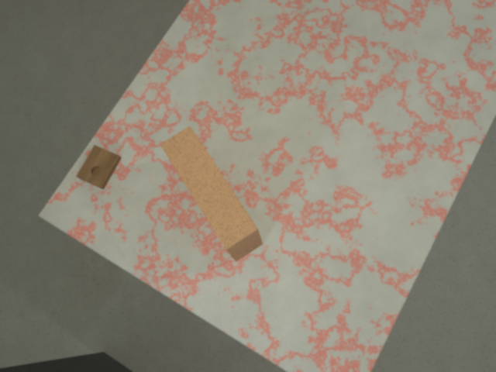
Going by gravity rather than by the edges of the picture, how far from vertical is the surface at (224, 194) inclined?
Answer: Approx. 90 deg
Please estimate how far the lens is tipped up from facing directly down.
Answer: Approx. 17 deg
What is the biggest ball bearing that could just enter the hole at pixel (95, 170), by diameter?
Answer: Approx. 0.02 m
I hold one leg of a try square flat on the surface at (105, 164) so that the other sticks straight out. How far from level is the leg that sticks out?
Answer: Approx. 90 deg
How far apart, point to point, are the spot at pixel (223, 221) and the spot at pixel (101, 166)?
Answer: Approx. 0.30 m
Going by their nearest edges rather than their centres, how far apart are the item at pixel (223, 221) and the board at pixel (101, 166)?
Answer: Approx. 0.11 m
